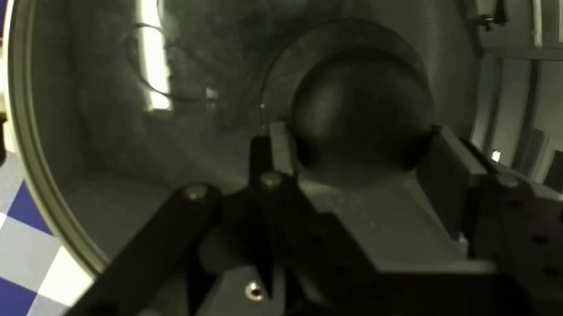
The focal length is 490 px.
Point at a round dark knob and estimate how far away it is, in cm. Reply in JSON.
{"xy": [362, 102], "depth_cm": 15.4}
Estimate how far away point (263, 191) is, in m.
0.121
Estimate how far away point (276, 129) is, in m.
0.157
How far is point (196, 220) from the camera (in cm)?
10.8
